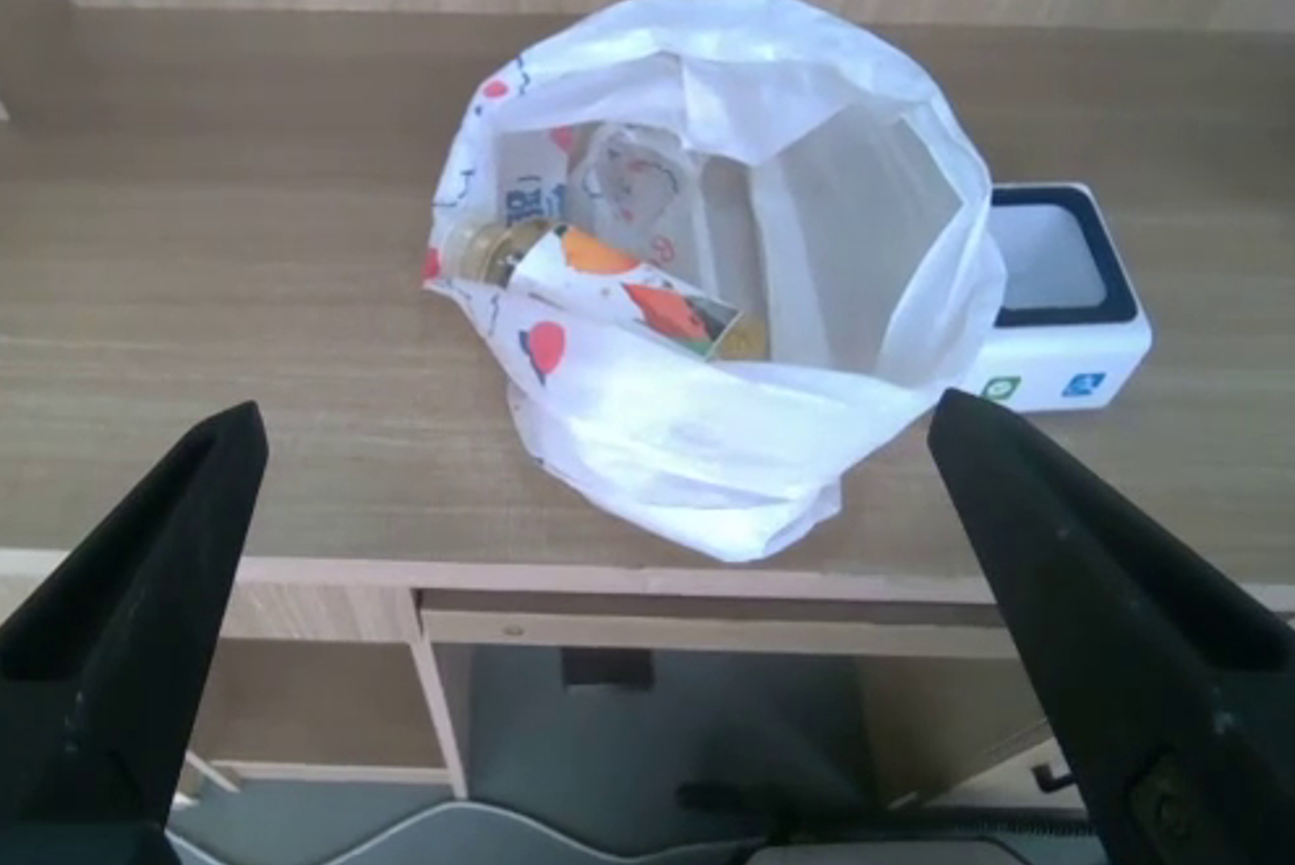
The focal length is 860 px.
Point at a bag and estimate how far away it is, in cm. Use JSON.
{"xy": [714, 129], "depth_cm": 51.3}
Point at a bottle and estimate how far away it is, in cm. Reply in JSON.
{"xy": [533, 254], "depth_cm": 43.9}
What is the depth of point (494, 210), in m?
0.51
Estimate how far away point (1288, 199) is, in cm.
58.0
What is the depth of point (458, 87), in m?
0.62
